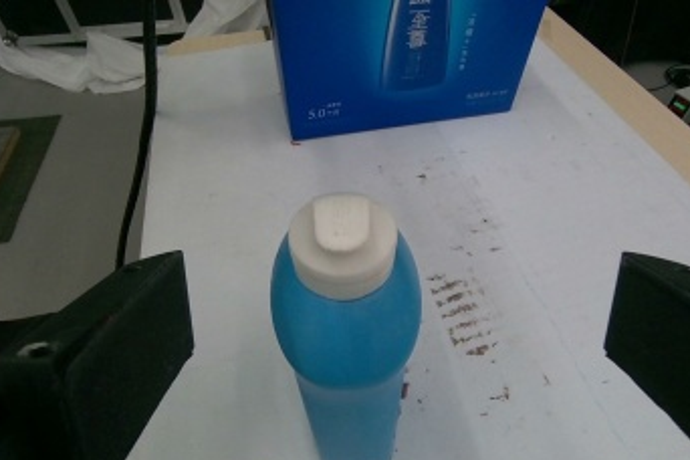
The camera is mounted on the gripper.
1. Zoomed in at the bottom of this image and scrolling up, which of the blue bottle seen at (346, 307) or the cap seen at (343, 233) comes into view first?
the blue bottle
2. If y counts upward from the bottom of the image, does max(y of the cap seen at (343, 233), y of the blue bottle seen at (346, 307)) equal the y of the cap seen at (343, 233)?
yes
